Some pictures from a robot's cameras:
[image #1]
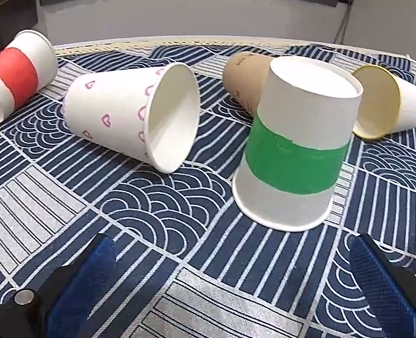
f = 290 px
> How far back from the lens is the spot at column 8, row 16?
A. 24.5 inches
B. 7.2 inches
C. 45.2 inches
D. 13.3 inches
A.
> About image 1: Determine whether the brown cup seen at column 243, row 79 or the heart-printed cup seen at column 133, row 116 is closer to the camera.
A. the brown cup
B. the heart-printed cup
B.
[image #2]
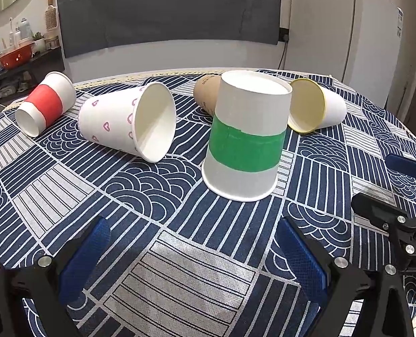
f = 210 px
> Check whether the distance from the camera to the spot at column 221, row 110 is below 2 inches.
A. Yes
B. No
B.
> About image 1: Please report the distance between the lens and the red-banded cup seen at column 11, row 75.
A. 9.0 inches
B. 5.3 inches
A.
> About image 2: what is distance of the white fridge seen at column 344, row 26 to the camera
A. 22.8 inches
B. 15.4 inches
A.
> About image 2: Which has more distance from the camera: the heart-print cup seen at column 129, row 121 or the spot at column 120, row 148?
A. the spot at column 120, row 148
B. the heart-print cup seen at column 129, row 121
A.
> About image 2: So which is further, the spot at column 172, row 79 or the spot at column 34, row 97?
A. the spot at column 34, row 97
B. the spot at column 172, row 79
B.
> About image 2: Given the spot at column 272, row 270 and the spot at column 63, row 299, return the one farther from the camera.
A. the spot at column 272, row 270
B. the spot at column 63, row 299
A.
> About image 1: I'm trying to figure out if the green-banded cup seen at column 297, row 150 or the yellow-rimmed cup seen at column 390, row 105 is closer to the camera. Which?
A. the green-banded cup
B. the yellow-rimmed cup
A.
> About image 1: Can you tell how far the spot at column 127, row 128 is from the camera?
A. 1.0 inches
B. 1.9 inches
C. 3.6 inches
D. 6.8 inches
D.
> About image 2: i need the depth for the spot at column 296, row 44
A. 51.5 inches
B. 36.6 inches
B.
